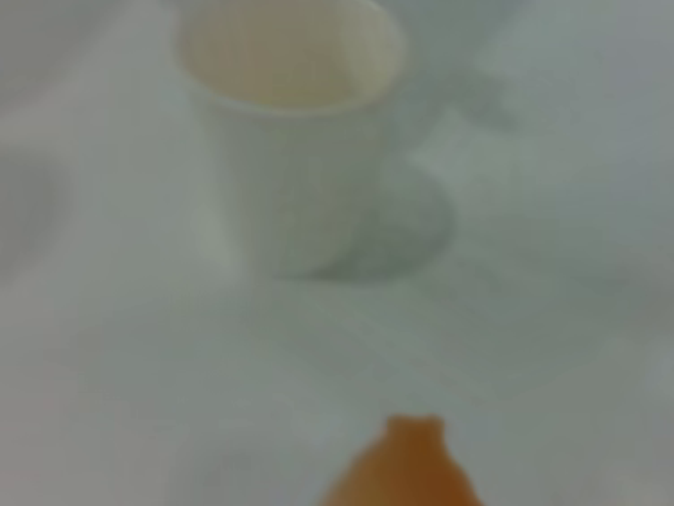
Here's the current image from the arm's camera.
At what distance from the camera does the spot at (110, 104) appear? about 42.3 cm
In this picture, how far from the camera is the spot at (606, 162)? about 41.0 cm
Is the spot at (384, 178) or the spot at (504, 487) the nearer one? the spot at (504, 487)
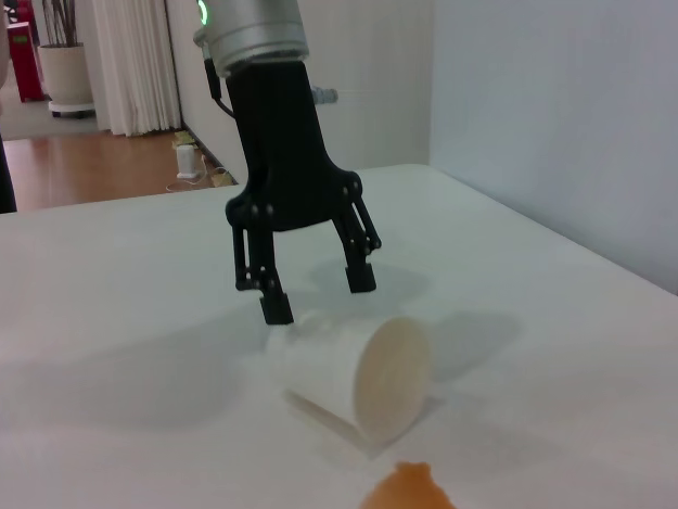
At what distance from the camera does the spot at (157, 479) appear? about 34.2 cm
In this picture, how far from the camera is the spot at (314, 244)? about 61.7 cm
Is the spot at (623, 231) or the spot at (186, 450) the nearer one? the spot at (186, 450)
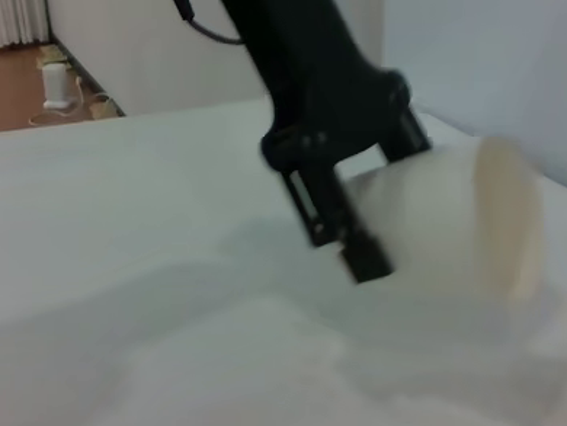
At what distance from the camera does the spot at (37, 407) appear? about 39.9 cm
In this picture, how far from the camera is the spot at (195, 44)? about 165.1 cm
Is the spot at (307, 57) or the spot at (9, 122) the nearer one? the spot at (307, 57)
